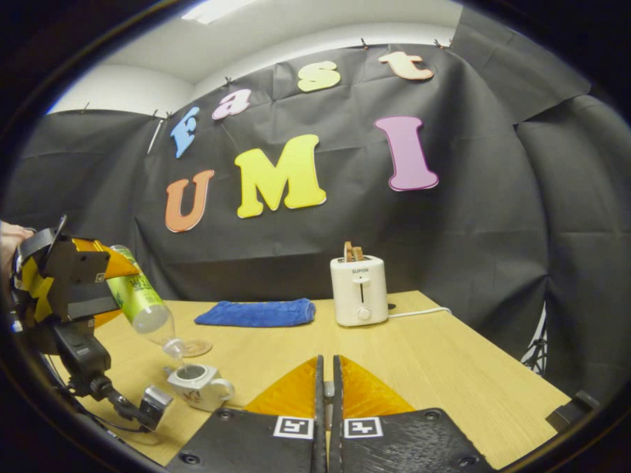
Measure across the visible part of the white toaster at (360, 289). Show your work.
Physical size: about 12.3 cm
Edges: (333, 293), (386, 287)
Size in pixels = sqrt((386 - 333)^2 + (293 - 287)^2) = 53 px
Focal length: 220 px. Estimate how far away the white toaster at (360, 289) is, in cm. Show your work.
Distance = focal length * physical size / size in pixels = 220 * 12.3 / 53 = 51.1 cm
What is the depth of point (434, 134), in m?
0.58
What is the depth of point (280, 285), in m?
0.78
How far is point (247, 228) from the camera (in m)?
0.79
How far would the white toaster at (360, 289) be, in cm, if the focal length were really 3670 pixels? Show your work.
Distance = focal length * physical size / size in pixels = 3670 * 12.3 / 53 = 851.7 cm
